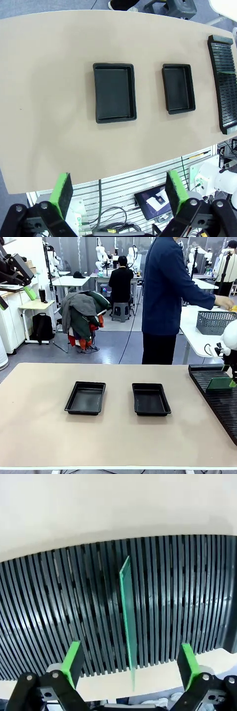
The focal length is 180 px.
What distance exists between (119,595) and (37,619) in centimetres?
10.3

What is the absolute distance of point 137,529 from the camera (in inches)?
7.74

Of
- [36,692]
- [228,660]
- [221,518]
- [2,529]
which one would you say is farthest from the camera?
[228,660]

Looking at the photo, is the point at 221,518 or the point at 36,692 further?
the point at 221,518

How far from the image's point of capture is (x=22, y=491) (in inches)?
6.44

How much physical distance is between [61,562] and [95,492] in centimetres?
8.8

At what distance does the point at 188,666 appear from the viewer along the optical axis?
0.340 ft

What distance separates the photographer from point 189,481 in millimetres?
181

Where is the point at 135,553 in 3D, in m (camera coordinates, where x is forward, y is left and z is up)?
(0.184, -0.017, 0.041)

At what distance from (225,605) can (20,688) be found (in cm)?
25.1

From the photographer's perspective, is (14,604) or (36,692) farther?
(14,604)

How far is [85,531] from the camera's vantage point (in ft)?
0.627

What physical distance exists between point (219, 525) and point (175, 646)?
18.2 centimetres

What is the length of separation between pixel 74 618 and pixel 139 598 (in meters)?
0.081

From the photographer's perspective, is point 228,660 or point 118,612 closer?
point 118,612

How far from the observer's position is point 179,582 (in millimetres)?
202

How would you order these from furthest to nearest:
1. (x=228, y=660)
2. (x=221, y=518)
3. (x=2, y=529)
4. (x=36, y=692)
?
(x=228, y=660) → (x=221, y=518) → (x=2, y=529) → (x=36, y=692)

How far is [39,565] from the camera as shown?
17.6 cm

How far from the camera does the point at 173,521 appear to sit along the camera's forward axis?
19.7 cm

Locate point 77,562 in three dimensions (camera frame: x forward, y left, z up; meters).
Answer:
(0.184, 0.044, 0.032)

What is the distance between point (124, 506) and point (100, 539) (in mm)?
48

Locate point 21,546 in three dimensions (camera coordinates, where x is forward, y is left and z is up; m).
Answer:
(0.186, 0.117, 0.056)

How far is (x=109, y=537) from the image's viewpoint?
0.197 m
